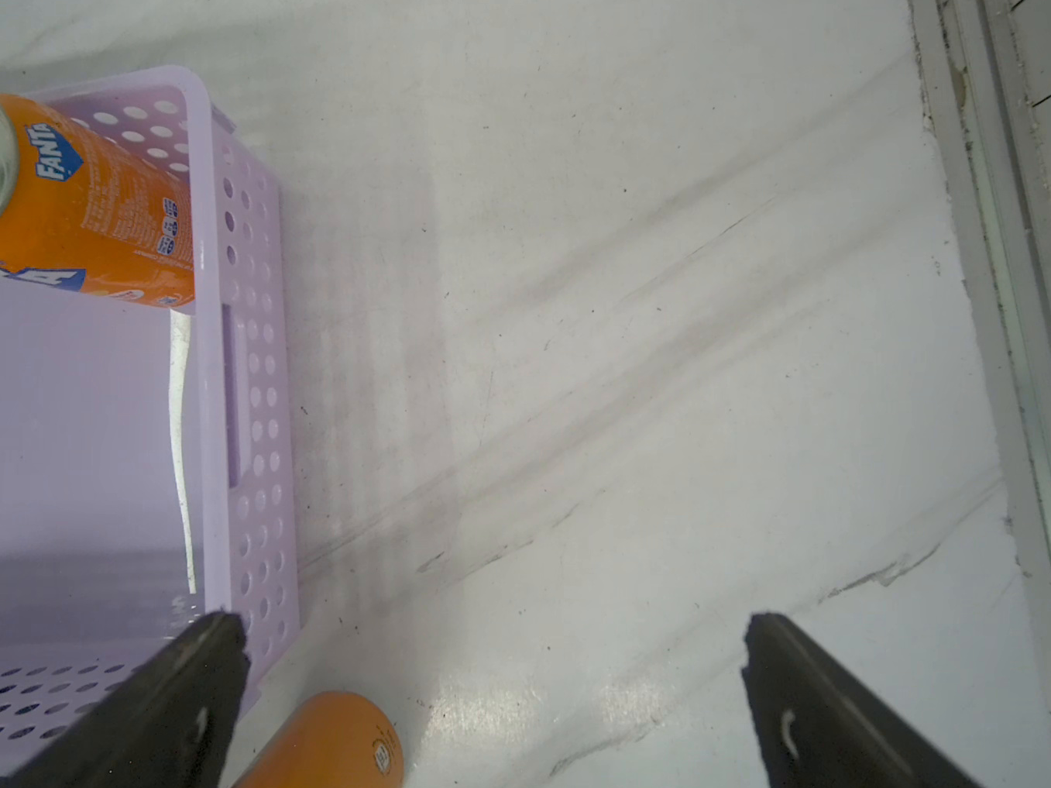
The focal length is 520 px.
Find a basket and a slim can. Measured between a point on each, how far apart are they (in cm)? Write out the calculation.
Basket: pixel (0, 424), depth ≈ 30.2 cm
Slim can: pixel (11, 187), depth ≈ 18.2 cm
Difference in the image plane ≈ 15.1 cm
Depth difference = 30.2 - 18.2 = 12.0 cm
Distance = √(difference in the image plane² + depth difference²) = √(15.1² + 12.0²) = 19.3 cm
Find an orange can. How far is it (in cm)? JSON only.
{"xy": [331, 762], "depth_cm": 21.0}
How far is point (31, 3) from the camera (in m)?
0.33
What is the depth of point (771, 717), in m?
0.09
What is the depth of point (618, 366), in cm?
26.2
